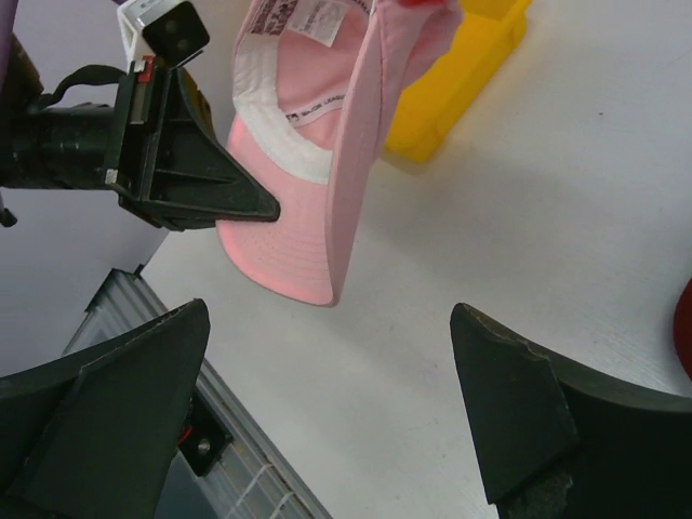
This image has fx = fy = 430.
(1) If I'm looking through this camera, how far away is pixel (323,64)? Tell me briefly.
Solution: 0.304m, roughly.
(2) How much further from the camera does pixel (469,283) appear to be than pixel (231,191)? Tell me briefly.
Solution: About 0.198m further away.
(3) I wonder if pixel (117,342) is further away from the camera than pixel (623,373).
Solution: no
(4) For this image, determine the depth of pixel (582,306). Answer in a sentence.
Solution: Pixel (582,306) sits about 0.410m away.
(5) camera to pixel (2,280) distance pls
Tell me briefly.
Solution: About 0.657m from the camera.
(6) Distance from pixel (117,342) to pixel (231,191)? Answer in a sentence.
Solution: They're about 0.183m apart.
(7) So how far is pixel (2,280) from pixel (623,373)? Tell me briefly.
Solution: About 0.841m.
